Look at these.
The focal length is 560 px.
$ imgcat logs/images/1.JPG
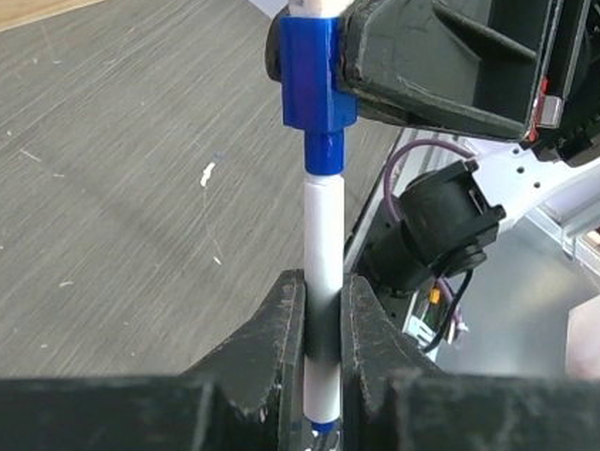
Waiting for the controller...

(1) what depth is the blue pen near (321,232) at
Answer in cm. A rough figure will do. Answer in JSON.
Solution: {"value_cm": 13}
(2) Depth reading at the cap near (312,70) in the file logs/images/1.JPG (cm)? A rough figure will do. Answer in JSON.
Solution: {"value_cm": 11}
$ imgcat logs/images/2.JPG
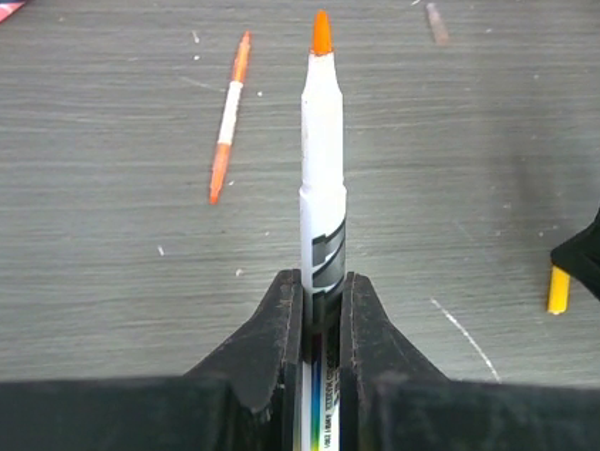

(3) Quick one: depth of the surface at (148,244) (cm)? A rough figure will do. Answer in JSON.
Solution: {"value_cm": 40}
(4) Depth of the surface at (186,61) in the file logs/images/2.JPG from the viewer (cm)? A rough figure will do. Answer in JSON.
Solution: {"value_cm": 42}
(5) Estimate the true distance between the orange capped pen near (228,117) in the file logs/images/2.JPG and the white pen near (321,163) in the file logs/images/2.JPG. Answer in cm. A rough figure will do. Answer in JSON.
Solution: {"value_cm": 31}
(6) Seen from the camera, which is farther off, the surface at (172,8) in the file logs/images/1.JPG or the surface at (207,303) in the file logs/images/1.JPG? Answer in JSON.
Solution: {"value": "surface at (172,8) in the file logs/images/1.JPG"}
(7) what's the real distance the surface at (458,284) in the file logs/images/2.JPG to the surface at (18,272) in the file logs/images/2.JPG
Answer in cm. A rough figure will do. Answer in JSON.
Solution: {"value_cm": 31}
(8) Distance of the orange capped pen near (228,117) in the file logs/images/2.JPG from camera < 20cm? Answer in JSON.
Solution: {"value": false}
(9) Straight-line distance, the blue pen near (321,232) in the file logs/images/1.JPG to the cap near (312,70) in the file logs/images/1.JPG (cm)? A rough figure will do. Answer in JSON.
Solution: {"value_cm": 4}
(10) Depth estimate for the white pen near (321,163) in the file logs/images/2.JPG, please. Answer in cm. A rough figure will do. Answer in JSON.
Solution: {"value_cm": 11}
